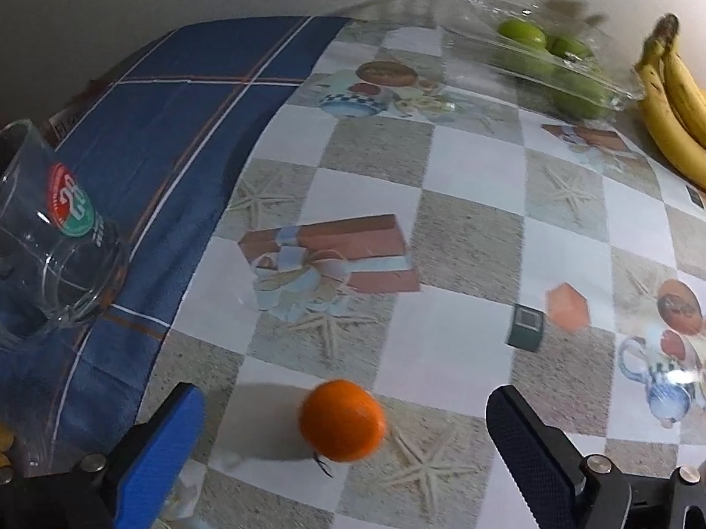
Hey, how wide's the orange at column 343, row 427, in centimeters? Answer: about 3 centimeters
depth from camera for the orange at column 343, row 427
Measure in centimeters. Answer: about 13 centimeters
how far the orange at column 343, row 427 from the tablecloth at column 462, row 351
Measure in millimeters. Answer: about 76 millimeters
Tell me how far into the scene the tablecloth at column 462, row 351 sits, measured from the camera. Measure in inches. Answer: about 7 inches
